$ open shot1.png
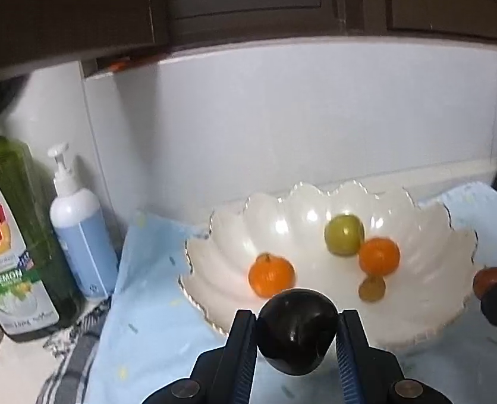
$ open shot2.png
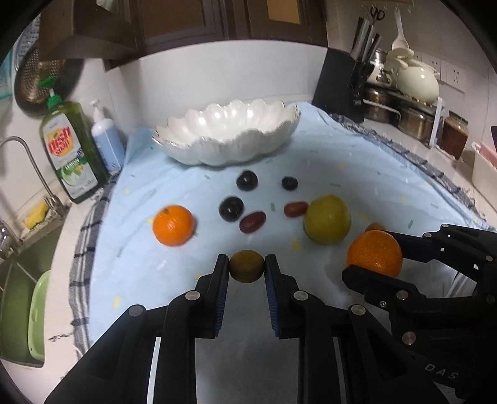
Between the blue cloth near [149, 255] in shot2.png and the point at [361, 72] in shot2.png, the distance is 0.607 m.
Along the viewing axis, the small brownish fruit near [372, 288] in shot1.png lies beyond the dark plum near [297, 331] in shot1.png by 0.224 m.
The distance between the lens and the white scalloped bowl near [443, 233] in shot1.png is 0.350 m.
